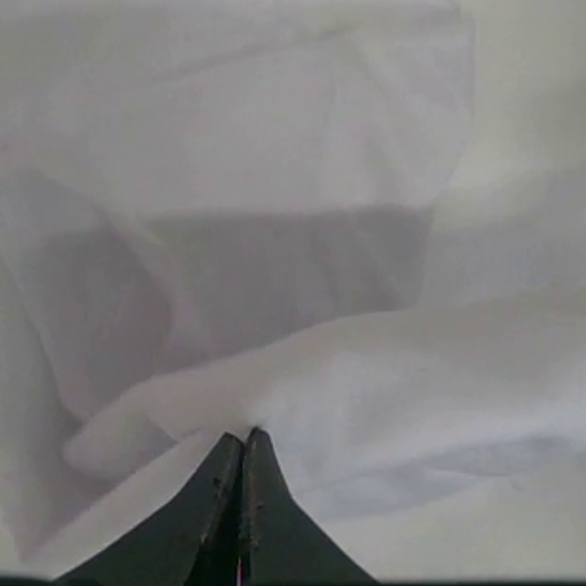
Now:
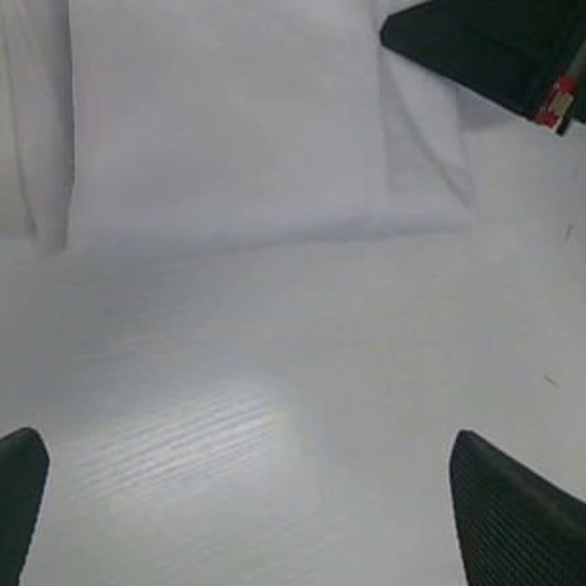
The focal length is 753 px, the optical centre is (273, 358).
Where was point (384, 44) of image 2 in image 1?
moved
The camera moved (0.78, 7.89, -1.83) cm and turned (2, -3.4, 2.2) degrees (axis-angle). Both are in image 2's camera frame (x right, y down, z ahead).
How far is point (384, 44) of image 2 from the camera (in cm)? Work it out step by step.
Match in image 1: it moved, so can't triangulate
Depth by eye ≈ 33.4 cm
